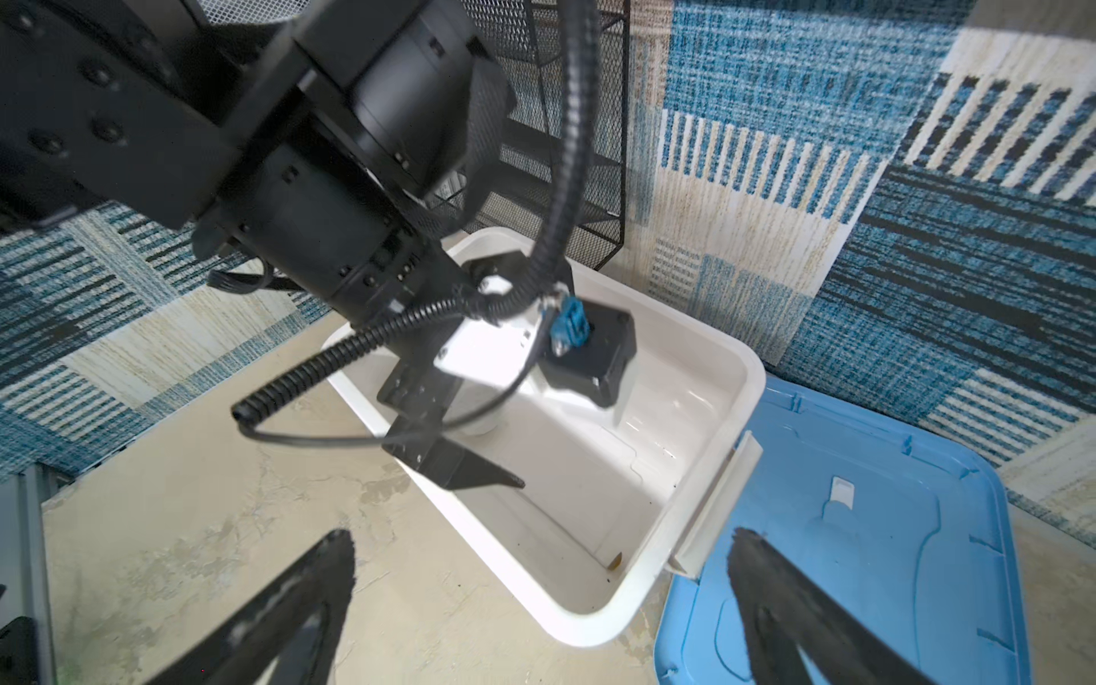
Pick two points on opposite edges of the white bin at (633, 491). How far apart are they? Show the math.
True size ~ 23.4 cm
Edge pixels: (501, 580), (709, 327)
Size in pixels = sqrt((709 - 501)**2 + (580 - 327)**2) = 328 px
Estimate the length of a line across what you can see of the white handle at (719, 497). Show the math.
True size ~ 9.8 cm
Edge pixels: (680, 574), (752, 435)
Size in pixels = sqrt((752 - 680)**2 + (574 - 435)**2) = 157 px
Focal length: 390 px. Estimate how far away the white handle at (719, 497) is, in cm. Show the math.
Distance = focal length * true size / size in pixels = 390 * 9.8 / 157 = 24.3 cm
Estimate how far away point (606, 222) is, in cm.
53.5
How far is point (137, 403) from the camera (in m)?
0.573
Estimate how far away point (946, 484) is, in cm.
38.1
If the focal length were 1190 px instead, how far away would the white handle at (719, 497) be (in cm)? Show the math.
Distance = focal length * true size / size in pixels = 1190 * 9.8 / 157 = 74.3 cm
